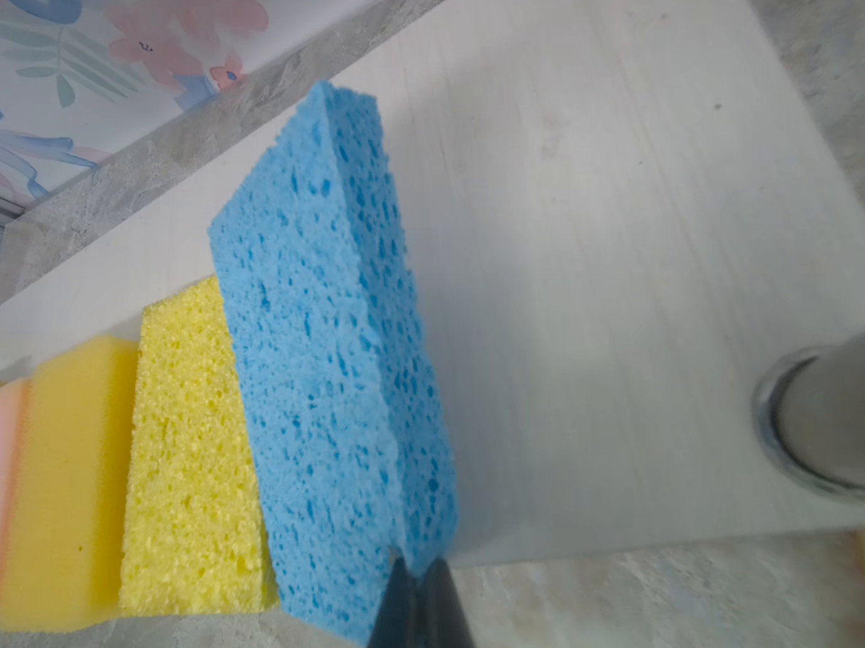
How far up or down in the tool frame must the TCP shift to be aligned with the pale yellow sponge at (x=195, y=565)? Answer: 46 mm down.
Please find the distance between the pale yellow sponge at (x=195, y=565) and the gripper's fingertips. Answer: 99 mm.
